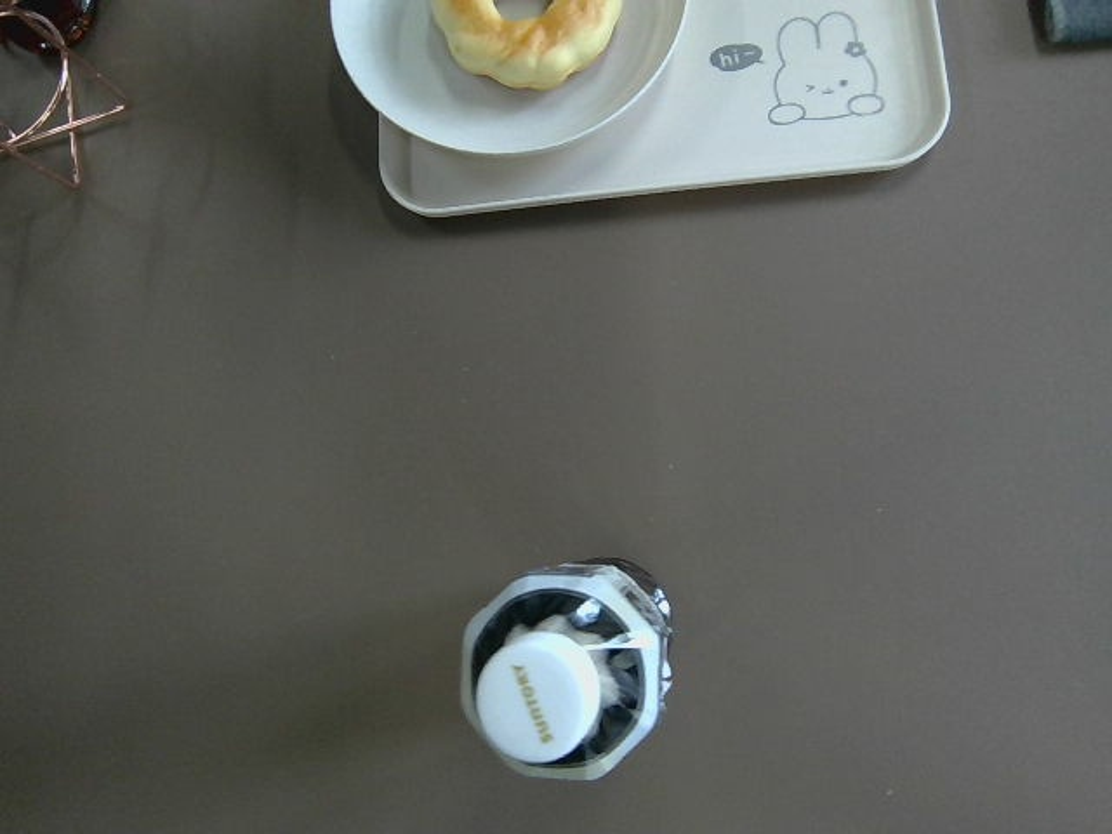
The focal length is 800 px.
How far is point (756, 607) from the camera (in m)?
0.40
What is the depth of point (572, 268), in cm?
44.0
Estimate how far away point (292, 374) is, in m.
0.46
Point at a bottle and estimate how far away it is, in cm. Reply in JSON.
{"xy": [565, 681], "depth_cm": 20.1}
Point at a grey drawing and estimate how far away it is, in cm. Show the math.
Pixel: (827, 73)
Edge pixels: (779, 72), (871, 61)
Apparent span = sqrt((871 - 779)^2 + (72 - 61)^2) = 93 px
Real span ≈ 4.8 cm
Depth = focal length * real span / apparent span = 800 * 4.8 / 93 = 41.3 cm
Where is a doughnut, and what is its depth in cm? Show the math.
Pixel: (530, 52)
Edge pixels: (449, 45), (607, 45)
Apparent span = 607 - 449 = 158 px
Real span ≈ 8.6 cm
Depth = focal length * real span / apparent span = 800 * 8.6 / 158 = 43.5 cm
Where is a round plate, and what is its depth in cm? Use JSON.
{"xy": [391, 47], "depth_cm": 46.3}
